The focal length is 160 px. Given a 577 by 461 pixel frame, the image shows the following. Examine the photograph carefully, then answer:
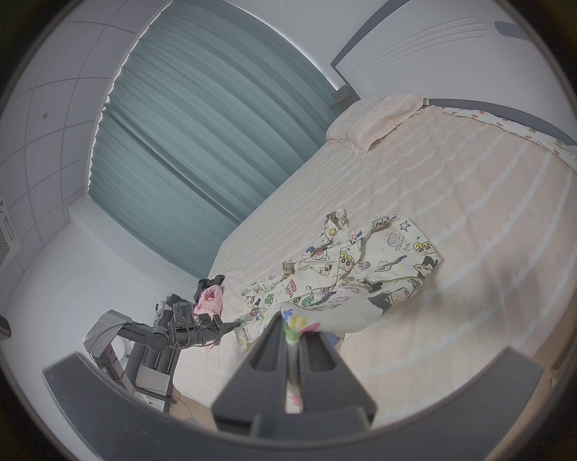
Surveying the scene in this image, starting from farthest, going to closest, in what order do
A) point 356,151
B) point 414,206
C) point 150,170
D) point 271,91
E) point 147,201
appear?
point 147,201, point 150,170, point 271,91, point 356,151, point 414,206

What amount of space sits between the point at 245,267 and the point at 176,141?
1.55m

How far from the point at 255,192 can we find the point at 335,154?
1.05 meters

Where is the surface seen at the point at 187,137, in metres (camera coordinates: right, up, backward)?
(-1.029, 0.960, -1.271)

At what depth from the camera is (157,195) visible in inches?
63.17

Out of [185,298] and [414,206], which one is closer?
[414,206]

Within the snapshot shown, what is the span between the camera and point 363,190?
467 mm

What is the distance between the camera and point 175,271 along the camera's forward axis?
2270mm

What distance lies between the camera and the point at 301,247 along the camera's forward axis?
53.5 centimetres

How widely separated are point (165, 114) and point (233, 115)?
0.77m

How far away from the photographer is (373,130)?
0.54m

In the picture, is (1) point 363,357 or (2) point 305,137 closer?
(1) point 363,357

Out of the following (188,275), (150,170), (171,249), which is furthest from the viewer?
(188,275)

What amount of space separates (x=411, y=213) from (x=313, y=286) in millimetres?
288

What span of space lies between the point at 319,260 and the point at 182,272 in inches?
111.65

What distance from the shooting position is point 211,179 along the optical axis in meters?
1.55

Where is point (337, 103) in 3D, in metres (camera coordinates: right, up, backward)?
(0.443, 1.141, -1.120)

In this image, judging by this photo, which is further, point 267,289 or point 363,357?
point 267,289

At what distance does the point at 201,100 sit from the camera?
1.09 metres

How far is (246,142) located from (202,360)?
5.549 feet

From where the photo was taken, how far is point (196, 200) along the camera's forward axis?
5.563ft

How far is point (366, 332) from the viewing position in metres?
0.23

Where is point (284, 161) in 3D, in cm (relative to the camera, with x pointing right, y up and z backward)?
(-3.5, 70.4, -150.7)
